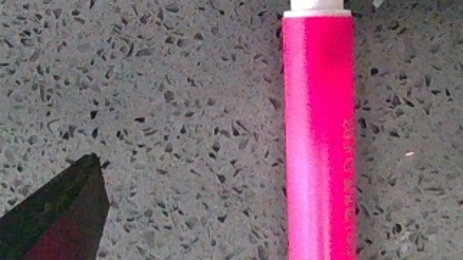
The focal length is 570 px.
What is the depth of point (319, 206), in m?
0.124
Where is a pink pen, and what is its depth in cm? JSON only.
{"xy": [318, 23], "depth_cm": 12.2}
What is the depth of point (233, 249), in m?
0.138
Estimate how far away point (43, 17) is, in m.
0.142
